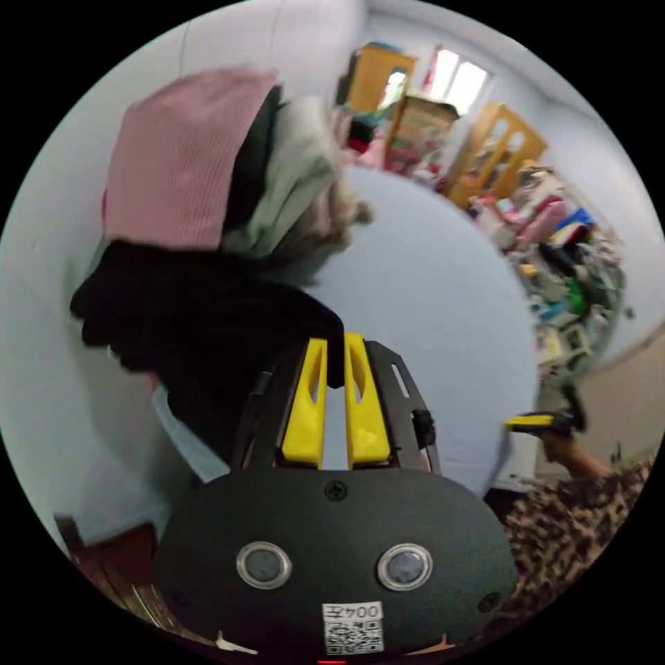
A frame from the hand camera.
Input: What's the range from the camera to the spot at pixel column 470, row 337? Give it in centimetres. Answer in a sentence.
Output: The spot at pixel column 470, row 337 sits about 61.0 cm away.
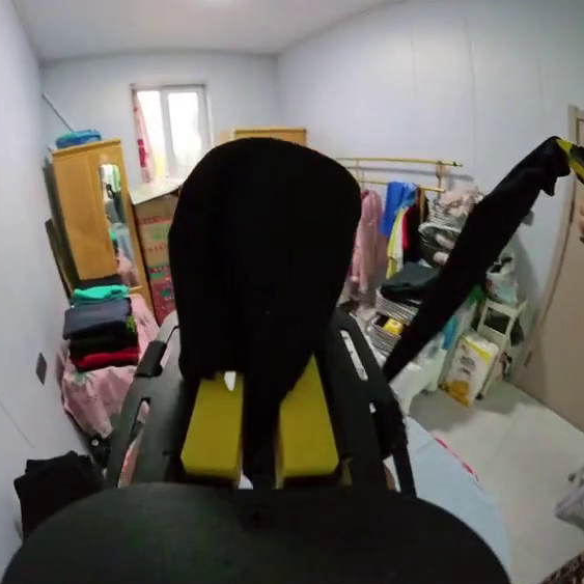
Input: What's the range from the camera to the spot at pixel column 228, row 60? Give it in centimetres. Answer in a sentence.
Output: The spot at pixel column 228, row 60 sits about 395.1 cm away.
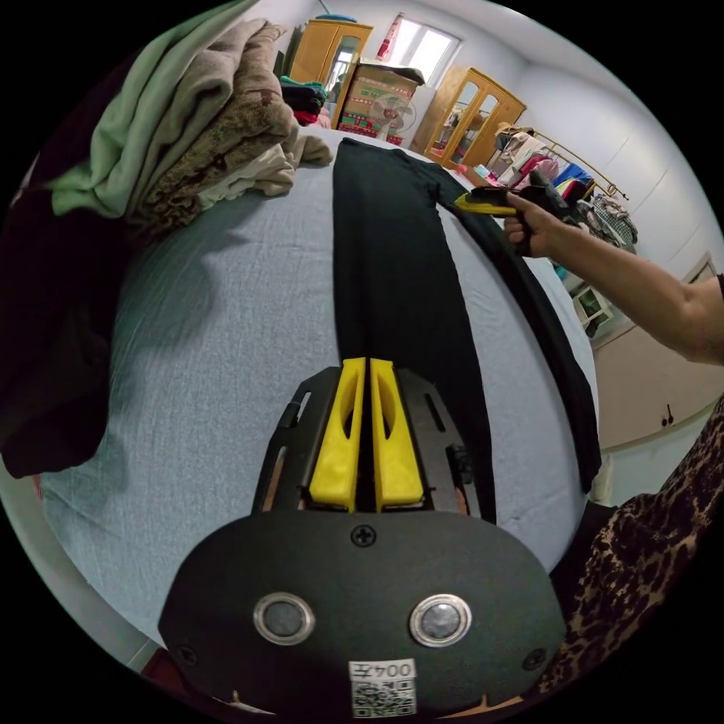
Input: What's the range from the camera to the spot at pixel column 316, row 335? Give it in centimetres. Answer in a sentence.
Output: The spot at pixel column 316, row 335 sits about 24.0 cm away.
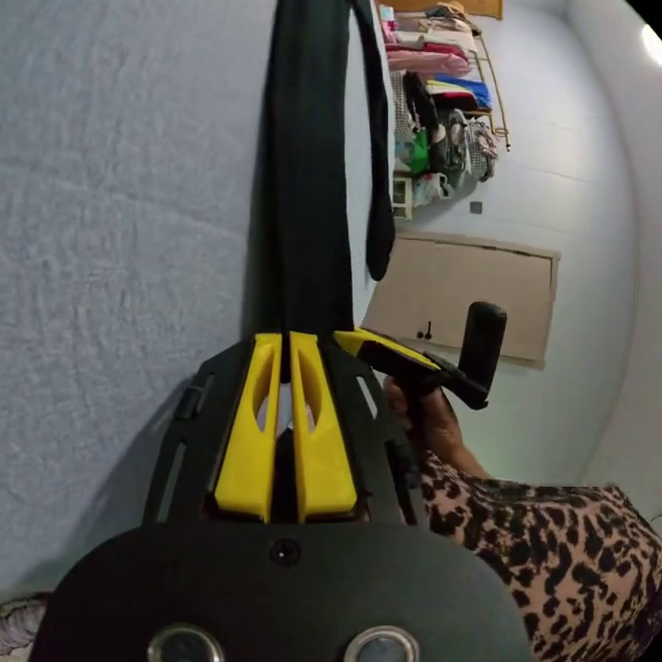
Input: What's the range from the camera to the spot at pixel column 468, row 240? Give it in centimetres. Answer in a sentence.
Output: The spot at pixel column 468, row 240 sits about 292.2 cm away.
